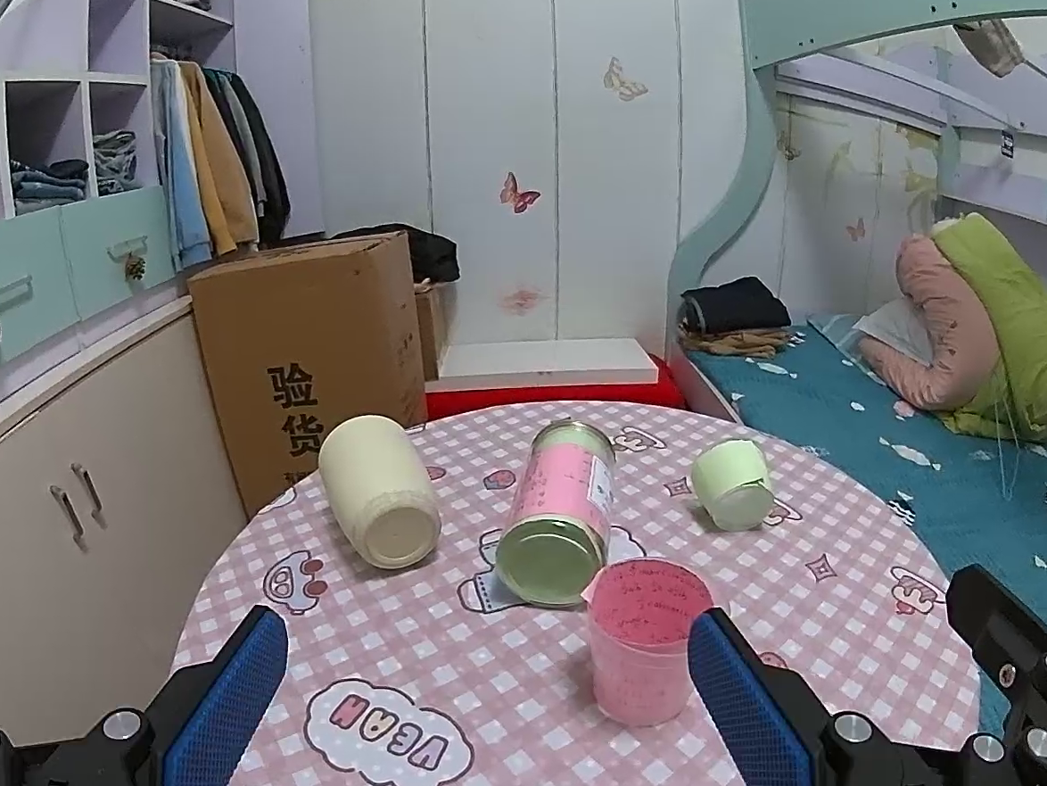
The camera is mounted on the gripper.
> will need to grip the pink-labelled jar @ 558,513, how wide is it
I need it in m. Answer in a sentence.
The width of the pink-labelled jar @ 558,513 is 0.062 m.
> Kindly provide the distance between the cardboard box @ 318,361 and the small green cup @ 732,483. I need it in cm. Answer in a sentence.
Measured point to point, the cardboard box @ 318,361 and the small green cup @ 732,483 are 92.5 cm apart.
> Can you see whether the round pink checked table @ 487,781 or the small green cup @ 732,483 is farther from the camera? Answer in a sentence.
When the round pink checked table @ 487,781 and the small green cup @ 732,483 are compared by camera distance, the farther is the small green cup.
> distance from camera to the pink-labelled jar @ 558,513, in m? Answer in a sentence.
The camera is separated from the pink-labelled jar @ 558,513 by 0.314 m.
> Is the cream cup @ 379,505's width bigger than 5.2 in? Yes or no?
No.
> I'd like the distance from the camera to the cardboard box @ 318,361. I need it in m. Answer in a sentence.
The range from the camera to the cardboard box @ 318,361 is 1.091 m.
